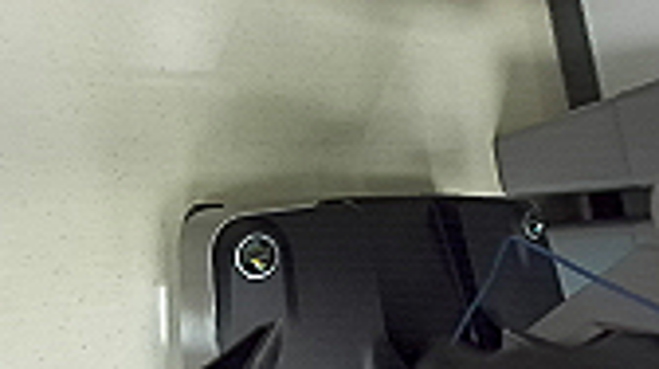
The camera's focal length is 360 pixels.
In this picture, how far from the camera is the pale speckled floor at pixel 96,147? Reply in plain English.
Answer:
Around 63.4 cm.
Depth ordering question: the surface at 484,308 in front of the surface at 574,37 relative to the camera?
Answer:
Yes
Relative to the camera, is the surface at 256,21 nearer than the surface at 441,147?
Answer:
Yes
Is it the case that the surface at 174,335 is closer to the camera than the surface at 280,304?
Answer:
No
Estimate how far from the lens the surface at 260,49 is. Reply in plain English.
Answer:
The surface at 260,49 sits about 80.4 cm away.
